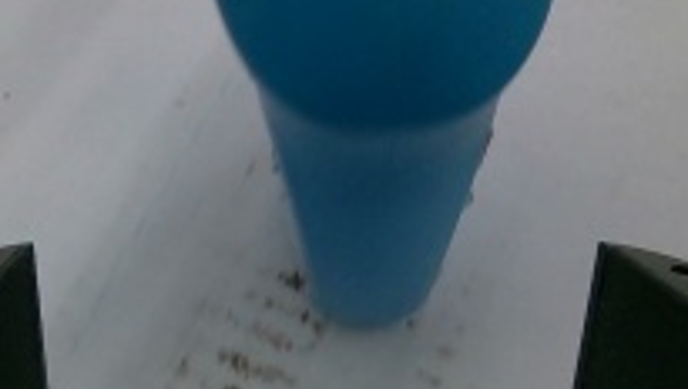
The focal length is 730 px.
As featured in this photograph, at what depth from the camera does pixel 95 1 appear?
11.71 inches

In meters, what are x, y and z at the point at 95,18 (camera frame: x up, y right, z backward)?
(0.072, -0.102, -0.295)

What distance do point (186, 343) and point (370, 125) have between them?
0.165 meters

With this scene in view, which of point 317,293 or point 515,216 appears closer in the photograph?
point 317,293

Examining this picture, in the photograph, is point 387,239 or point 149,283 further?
point 149,283

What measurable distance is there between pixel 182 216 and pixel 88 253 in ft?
0.123

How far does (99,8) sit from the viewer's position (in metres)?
0.296

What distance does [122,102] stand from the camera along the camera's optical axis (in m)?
0.281

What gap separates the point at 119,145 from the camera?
0.274 m

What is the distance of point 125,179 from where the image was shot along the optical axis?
10.62 inches

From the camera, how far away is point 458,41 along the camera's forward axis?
103 mm

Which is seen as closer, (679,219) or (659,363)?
(659,363)

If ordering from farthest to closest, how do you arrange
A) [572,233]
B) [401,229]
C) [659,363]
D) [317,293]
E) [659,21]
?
[659,21] → [572,233] → [317,293] → [401,229] → [659,363]

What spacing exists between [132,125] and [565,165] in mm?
160

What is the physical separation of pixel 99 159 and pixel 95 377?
0.083m

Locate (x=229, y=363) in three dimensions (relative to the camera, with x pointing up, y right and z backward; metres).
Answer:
(-0.059, -0.040, -0.245)

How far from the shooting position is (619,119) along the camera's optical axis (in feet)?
0.912

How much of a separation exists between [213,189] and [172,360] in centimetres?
6.5

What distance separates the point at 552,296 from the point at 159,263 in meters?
0.137

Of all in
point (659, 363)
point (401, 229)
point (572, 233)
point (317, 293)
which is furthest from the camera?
point (572, 233)

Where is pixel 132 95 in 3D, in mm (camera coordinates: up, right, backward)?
(39, -83, -282)

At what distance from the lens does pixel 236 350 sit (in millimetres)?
247

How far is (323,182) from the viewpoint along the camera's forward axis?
0.131 metres
